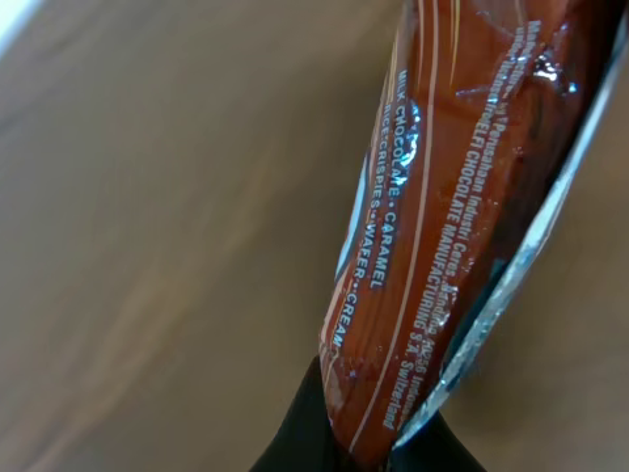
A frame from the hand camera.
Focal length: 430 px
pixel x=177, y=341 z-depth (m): 0.221
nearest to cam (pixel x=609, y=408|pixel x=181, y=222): pixel x=609, y=408
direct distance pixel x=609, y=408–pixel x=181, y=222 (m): 0.215
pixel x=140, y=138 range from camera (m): 0.283
